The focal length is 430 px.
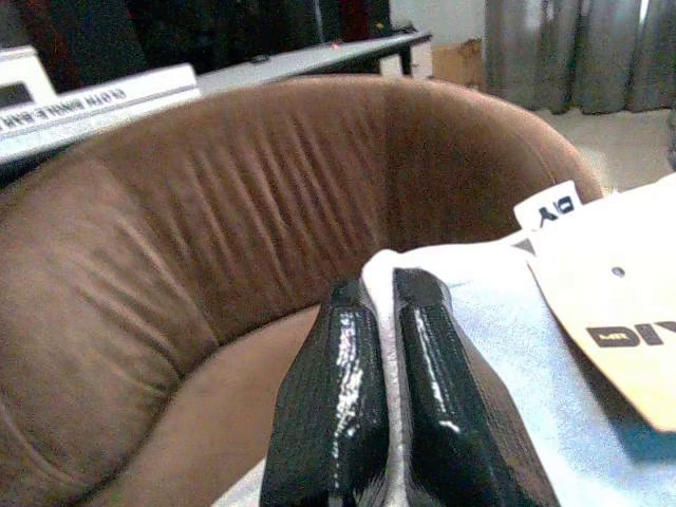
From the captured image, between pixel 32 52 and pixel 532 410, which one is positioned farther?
pixel 32 52

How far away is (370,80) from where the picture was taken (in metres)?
0.739

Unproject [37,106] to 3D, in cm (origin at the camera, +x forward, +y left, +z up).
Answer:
(95.5, 67.3, 32.6)

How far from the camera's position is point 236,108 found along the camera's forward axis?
708 millimetres

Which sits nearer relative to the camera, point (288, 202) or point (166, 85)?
point (288, 202)

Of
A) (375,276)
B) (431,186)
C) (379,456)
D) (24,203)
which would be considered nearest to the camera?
(379,456)

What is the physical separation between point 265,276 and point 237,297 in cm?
5.6

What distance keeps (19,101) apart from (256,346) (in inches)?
43.11

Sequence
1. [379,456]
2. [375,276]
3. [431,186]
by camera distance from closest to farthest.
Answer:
[379,456], [375,276], [431,186]

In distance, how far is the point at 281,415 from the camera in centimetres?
6.6

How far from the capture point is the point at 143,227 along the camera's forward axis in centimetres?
61.9

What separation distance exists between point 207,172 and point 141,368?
0.299m

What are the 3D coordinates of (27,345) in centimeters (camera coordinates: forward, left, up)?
(45.9, 33.3, -9.8)

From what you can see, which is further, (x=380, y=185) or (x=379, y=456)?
(x=380, y=185)

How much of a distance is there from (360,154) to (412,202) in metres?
0.114

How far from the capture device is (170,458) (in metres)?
0.512

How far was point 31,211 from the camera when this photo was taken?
54.0 cm

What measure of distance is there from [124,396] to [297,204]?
36.4 centimetres

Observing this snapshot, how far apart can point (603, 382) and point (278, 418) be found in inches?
3.33

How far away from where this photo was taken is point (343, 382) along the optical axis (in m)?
0.062

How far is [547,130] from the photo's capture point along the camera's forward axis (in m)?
0.611

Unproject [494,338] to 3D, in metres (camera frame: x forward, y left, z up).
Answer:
(0.113, -0.040, -0.022)

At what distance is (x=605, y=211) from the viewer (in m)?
0.152
